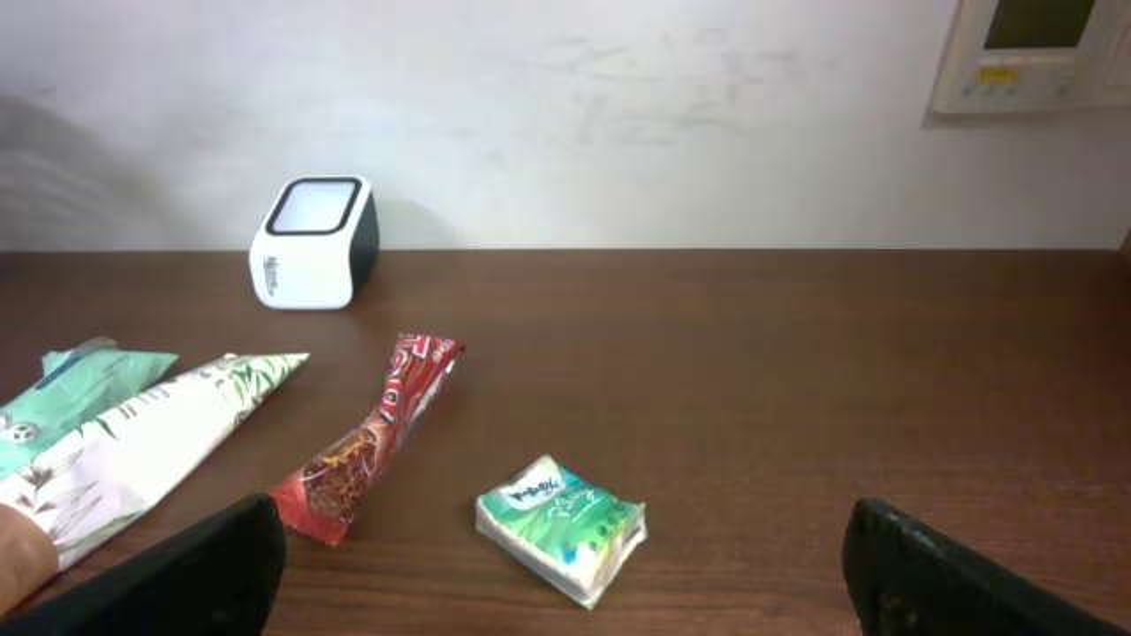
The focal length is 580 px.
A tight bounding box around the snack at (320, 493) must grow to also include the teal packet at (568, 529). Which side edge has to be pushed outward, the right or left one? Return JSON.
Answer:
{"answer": "right"}
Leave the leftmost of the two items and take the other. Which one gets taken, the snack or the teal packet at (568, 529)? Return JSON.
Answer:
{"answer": "the teal packet"}
